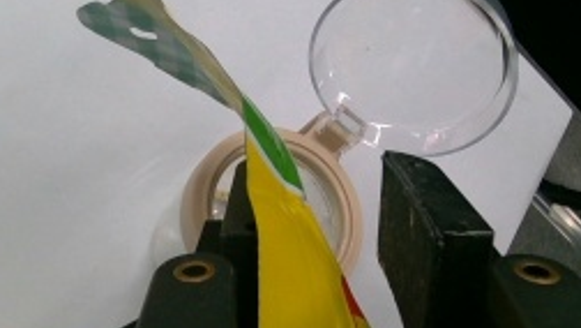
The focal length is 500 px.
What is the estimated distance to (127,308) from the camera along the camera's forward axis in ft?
0.855

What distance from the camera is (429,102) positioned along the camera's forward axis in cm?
20.6

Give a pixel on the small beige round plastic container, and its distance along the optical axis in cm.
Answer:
(349,204), 22.9 cm

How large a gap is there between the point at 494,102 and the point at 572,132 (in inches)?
60.57

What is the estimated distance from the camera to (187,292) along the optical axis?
70 mm

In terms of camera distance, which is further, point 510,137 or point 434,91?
point 510,137

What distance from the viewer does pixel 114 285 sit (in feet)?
0.859

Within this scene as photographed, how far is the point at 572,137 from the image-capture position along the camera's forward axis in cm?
152.1

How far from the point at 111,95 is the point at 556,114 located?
0.388m

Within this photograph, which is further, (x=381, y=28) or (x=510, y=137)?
(x=510, y=137)

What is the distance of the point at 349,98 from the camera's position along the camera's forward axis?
0.218 meters

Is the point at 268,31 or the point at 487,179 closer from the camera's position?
the point at 268,31

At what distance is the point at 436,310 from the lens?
0.080 metres

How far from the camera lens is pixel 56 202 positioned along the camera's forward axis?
26.4 centimetres

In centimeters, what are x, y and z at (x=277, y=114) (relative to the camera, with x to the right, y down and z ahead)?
(-0.9, -3.3, 34.2)

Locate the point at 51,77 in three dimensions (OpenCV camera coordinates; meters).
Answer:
(-0.136, -0.049, 0.286)

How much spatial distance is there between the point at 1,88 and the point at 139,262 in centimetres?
12.1

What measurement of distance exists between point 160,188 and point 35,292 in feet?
0.278
